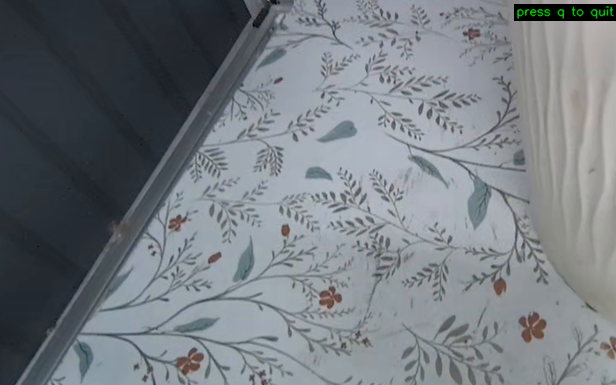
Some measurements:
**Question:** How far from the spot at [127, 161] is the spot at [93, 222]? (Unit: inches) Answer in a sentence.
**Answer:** The estimated distance from the spot at [127, 161] to the spot at [93, 222] is 2.2 in.

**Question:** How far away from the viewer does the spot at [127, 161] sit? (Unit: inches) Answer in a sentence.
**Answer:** Seen from the camera, the spot at [127, 161] lies at a depth of 20.3 in.

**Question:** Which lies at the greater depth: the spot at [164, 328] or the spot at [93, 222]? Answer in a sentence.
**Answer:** Between the spot at [93, 222] and the spot at [164, 328], the one that lies farther from the camera is the spot at [93, 222].

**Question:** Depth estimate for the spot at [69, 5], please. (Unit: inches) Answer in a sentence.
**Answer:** The estimated depth of the spot at [69, 5] from the camera is 17.9 in.

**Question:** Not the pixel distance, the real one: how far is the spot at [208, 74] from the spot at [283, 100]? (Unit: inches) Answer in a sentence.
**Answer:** The spot at [208, 74] and the spot at [283, 100] sit about 6.1 in from each other.

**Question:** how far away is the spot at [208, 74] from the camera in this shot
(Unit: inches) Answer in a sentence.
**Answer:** The range from the camera to the spot at [208, 74] is 23.2 in.

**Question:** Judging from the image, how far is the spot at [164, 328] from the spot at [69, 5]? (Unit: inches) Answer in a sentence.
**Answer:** Taking depth into account, the spot at [164, 328] and the spot at [69, 5] are 9.5 in apart.

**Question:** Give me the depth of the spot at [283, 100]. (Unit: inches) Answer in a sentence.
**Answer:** The spot at [283, 100] appears at a camera distance of 18.2 in.

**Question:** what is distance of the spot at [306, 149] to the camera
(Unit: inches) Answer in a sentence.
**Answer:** Along the camera's viewing axis, the spot at [306, 149] is 16.6 in out.

